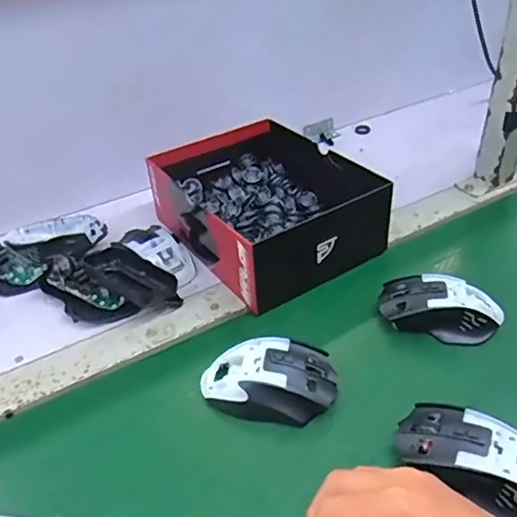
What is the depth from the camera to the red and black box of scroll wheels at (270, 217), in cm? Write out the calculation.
Edges: (203, 264), (383, 175)
Real span across the view ≈ 23.9 cm
Apparent span = sqrt((383 - 203)^2 + (264 - 175)^2) = 201 px
Focal length ≈ 540 px
Distance from the camera = focal length * real span / apparent span = 540 * 23.9 / 201 = 64.2 cm
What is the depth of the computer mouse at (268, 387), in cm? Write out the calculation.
Edges: (201, 376), (337, 394)
Real span across the view ≈ 11.8 cm
Apparent span = sqrt((337 - 201)^2 + (394 - 376)^2) = 137 px
Distance from the camera = focal length * real span / apparent span = 540 * 11.8 / 137 = 46.5 cm
